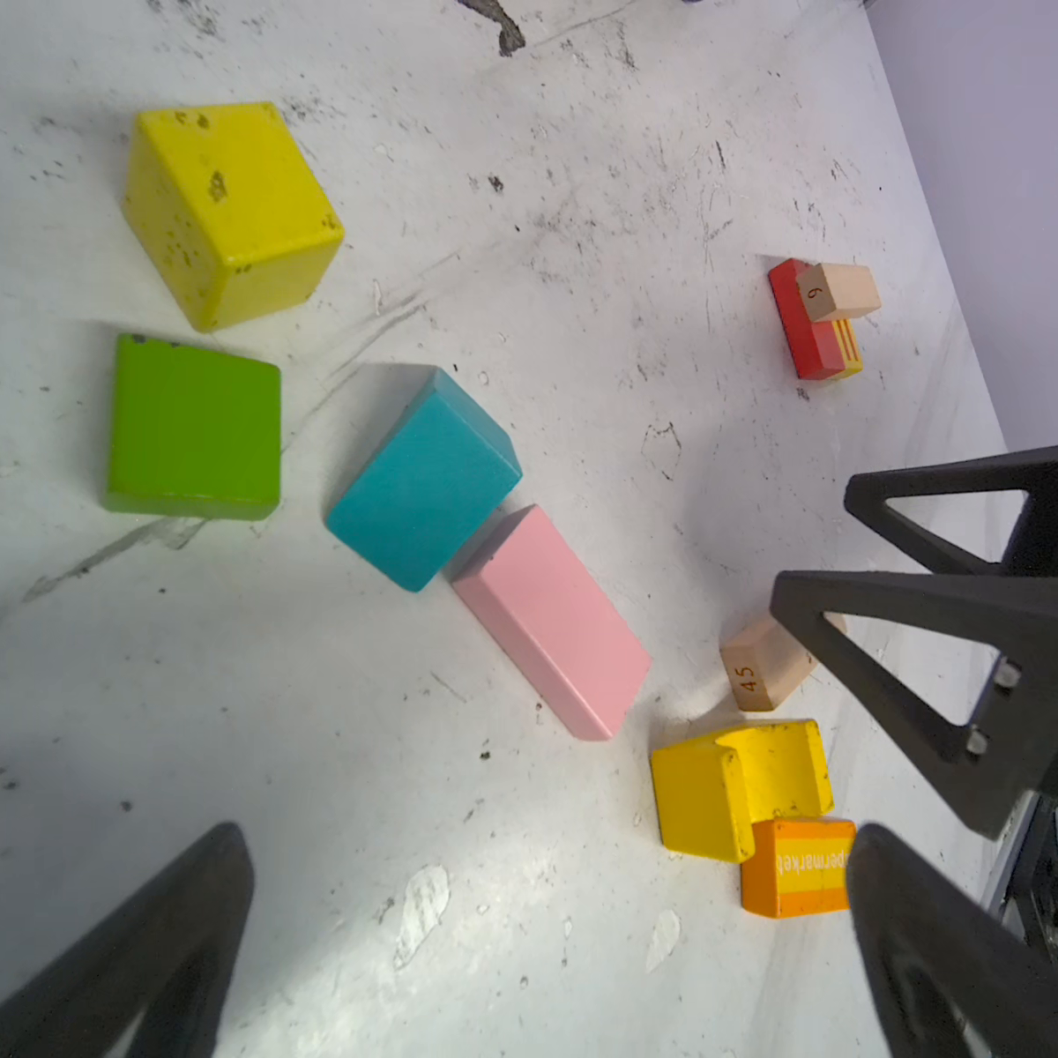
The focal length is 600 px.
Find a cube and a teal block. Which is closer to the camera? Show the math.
Cube: at (227, 207), depth ~ 11.7 cm
Teal block: at (443, 472), depth ~ 14.6 cm
Depths: 11.7 < 14.6
Closer: cube
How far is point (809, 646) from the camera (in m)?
0.19
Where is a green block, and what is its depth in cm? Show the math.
Pixel: (197, 402)
Edge pixels: (191, 516), (204, 349)
Size in the image = sqrt((204 - 191)**2 + (516 - 349)**2) = 168 px
Real size ~ 3.2 cm
Distance from the camera = focal length * real size / size in the image = 600 * 3.2 / 168 = 11.4 cm
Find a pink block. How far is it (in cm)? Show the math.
Pixel: (526, 585)
Edge pixels: (515, 663), (603, 592)
Size in the image = sqrt((603 - 515)**2 + (663 - 592)**2) = 113 px
Real size ~ 3.2 cm
Distance from the camera = focal length * real size / size in the image = 600 * 3.2 / 113 = 17.0 cm
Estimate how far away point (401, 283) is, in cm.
17.5
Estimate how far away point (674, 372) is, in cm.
25.3
